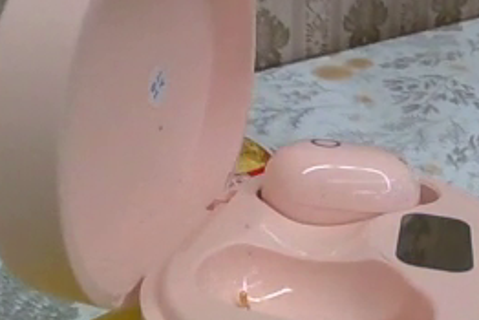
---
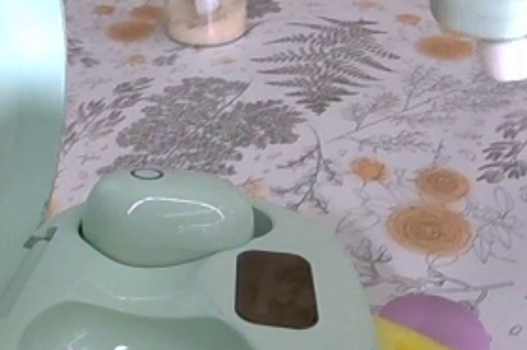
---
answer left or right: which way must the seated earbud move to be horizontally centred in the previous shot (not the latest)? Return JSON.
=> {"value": "left"}
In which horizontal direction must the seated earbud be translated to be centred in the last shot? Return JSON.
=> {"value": "right"}
